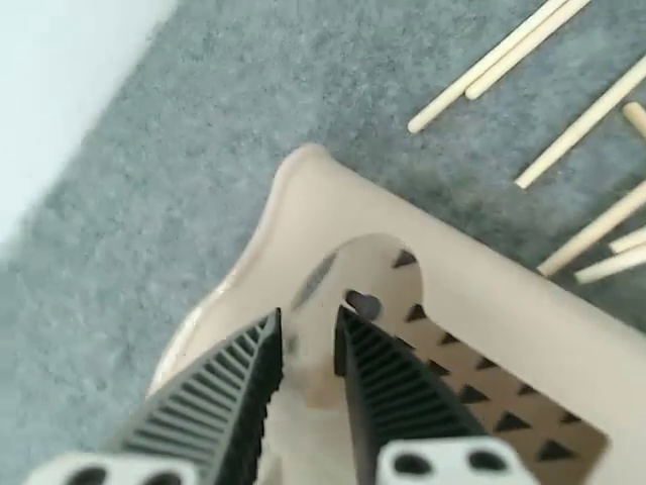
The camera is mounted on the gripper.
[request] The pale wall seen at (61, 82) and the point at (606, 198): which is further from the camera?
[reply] The pale wall seen at (61, 82), by depth.
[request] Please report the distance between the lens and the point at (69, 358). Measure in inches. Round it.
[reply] 9 in.
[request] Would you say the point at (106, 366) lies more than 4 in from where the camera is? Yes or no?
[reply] yes
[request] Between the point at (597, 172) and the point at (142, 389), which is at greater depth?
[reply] Probably the point at (142, 389).
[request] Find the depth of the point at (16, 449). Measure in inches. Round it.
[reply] The depth is 10 in.
